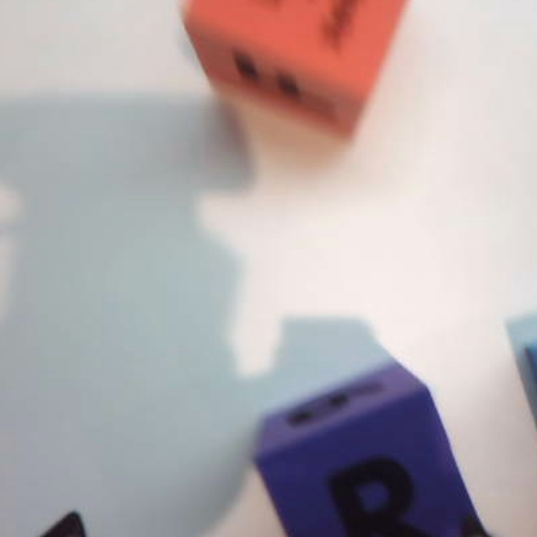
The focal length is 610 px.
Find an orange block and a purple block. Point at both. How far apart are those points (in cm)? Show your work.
Orange block: at (298, 37), depth ~ 15.2 cm
Purple block: at (364, 483), depth ~ 16.3 cm
Difference in the image plane ~ 11.6 cm
Depth difference = 16.3 - 15.2 = 1.1 cm
Distance = sqrt(difference in the image plane**2 + depth difference**2) = sqrt(11.6**2 + 1.1**2) = 11.7 cm
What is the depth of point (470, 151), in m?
0.208
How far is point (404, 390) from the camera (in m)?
0.165
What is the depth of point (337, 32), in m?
0.152
